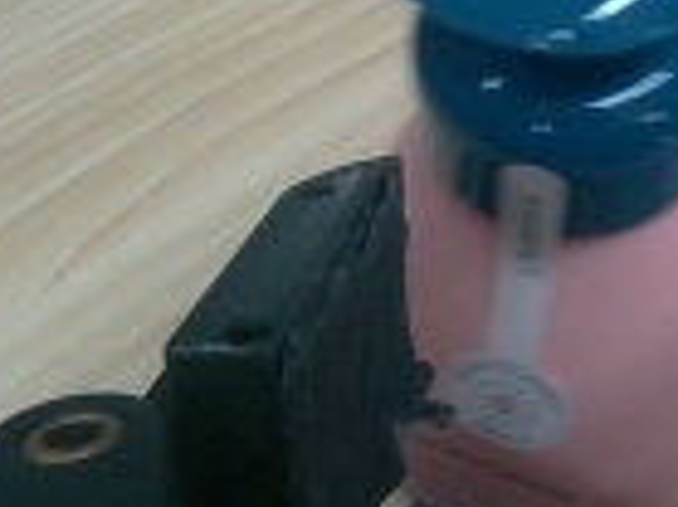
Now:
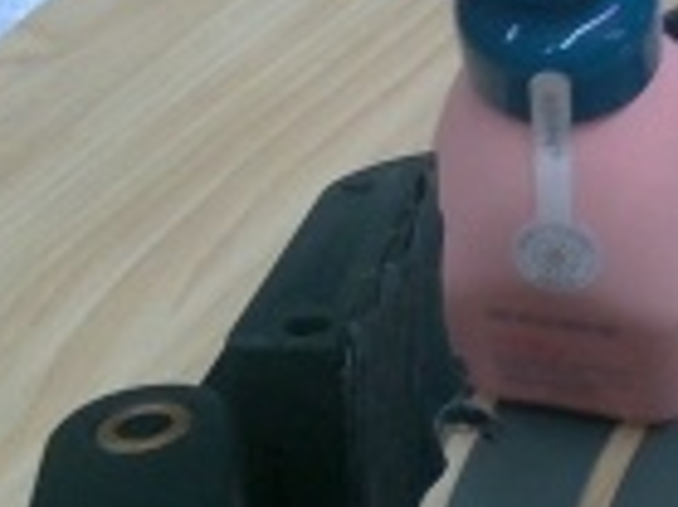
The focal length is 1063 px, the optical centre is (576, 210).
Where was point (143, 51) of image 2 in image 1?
out of view
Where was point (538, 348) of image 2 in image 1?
[472, 481]
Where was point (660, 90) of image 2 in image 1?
out of view
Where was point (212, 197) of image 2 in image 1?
[128, 150]
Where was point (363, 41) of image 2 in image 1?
out of view
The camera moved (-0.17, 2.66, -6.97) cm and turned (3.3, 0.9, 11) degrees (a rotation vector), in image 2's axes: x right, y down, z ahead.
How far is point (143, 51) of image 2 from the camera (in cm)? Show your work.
Same point in image 1: out of view, so can't triangulate
Depth by eye ≈ 37.4 cm
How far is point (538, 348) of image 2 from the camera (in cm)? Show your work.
Same point in image 1: (472, 481)
Lens distortion: small
Without the rotation = (472, 481) rotated by (-3.3, -0.9, -11) degrees = (514, 564)
Disparity in y = 564 − 348 = 216 px
Pixels from centre = 564 − 210 = 354 px
Depth = (focal length × move down − pixels from centre × move ahead) / disparity = (1063 × 2.66 − 354 × (-6.97)) / 216 = (2827.58 − (-2467.38)) / 216 = 5294.96 / 216 = 24.5 cm
